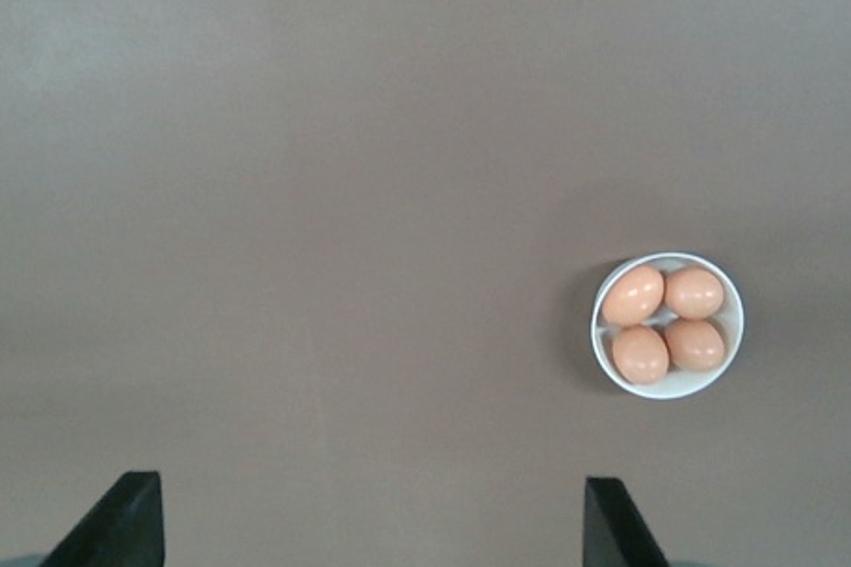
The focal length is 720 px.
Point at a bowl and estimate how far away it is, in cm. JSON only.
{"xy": [679, 383], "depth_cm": 57.7}
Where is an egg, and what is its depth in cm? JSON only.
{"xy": [638, 290], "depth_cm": 55.4}
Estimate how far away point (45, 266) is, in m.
0.604
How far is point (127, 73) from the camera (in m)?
0.572
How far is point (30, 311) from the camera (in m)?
0.612
